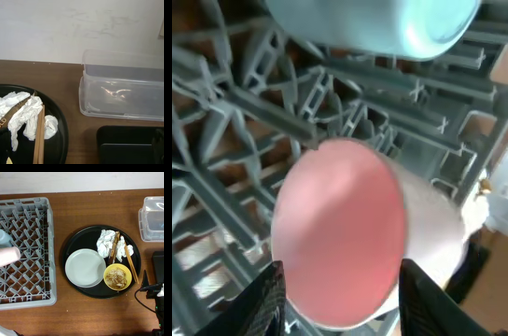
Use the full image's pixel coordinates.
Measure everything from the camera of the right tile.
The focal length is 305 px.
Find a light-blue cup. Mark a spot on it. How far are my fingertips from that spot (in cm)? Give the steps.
Where the fingertips would meet: at (341, 276), depth ≈ 9.5 cm
Light-blue cup: at (371, 23), depth ≈ 11.7 cm
Forward = object depth − fingertip depth = 11.7 − 9.5 = 2.2 cm
Right of the fingertips ≈ 1.1 cm
Down from the fingertips ≈ -9.0 cm
Total distance = √(forward² + right² + down²) = √(2.2² + 1.1² + (-9.0)²) = 9.3 cm
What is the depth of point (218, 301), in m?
0.242
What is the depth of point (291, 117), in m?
0.148
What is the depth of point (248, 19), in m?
0.167
